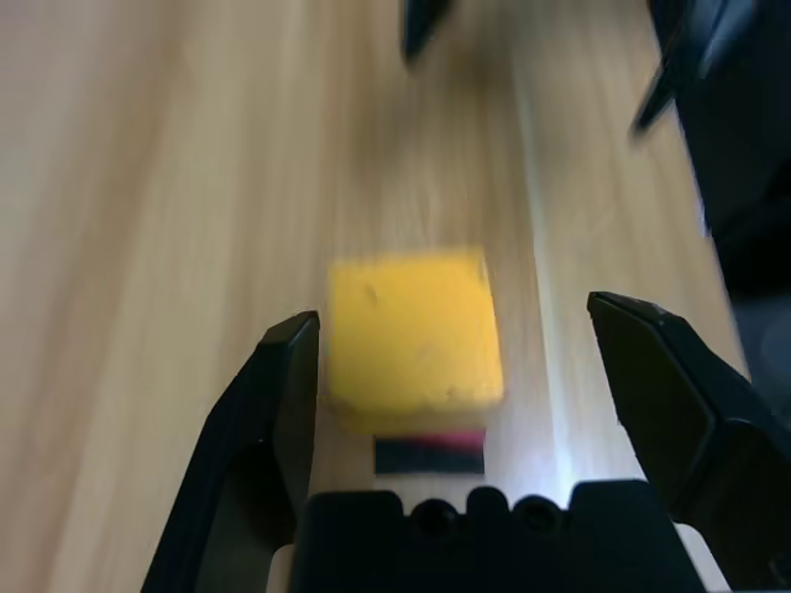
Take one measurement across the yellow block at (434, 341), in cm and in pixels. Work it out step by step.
Physical size ≈ 5.2 cm
Edges: (327, 351), (498, 336)
Size in the image = √((498 − 327)² + (351 − 336)²) = 172 px
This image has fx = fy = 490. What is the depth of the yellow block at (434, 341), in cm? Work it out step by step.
Depth = focal length × physical size / size in the image = 490 × 5.2 / 172 = 14.8 cm
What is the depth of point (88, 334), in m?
0.249
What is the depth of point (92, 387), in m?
0.238
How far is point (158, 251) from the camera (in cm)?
26.6
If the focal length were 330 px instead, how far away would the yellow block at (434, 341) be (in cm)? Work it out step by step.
Depth = focal length × physical size / size in the image = 330 × 5.2 / 172 = 10.0 cm
